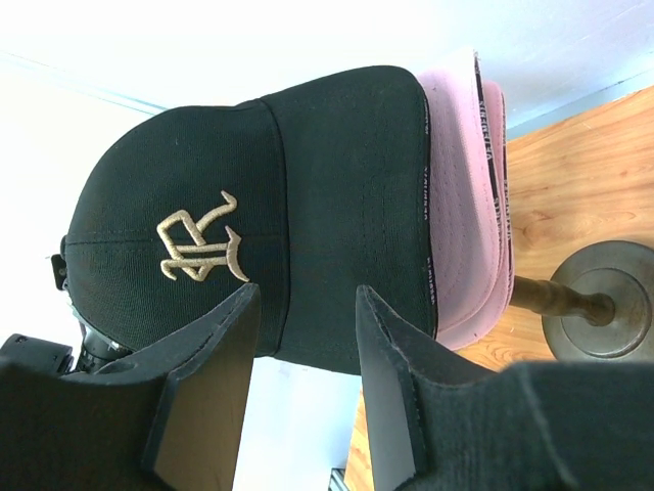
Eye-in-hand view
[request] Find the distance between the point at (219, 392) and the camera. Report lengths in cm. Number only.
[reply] 9.3
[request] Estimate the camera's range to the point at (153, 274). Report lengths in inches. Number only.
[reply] 7.7
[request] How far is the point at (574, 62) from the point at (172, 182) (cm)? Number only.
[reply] 50.5
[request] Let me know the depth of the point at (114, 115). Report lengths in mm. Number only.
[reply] 837
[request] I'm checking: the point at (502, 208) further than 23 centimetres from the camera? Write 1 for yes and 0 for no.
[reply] 0
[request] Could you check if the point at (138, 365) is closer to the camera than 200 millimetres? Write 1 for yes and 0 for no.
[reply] 1
